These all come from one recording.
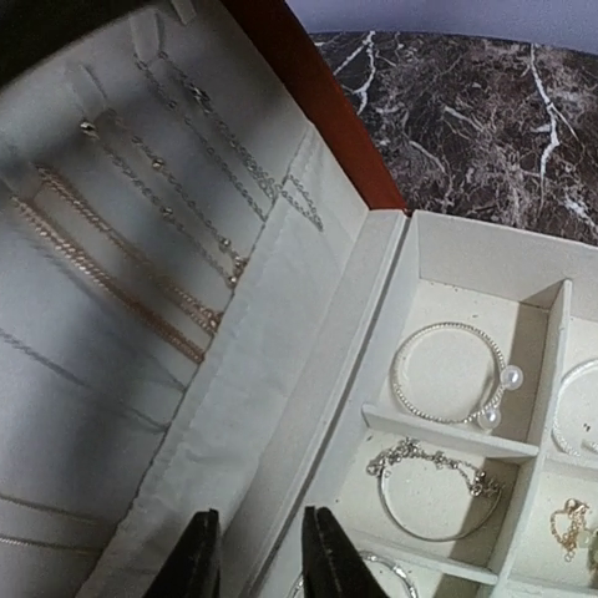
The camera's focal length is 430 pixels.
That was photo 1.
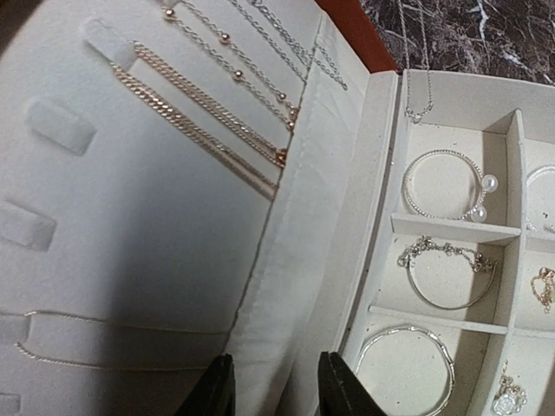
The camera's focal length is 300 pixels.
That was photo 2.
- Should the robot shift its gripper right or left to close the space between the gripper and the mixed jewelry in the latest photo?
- Right.
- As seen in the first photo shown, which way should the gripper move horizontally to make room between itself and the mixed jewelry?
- Left.
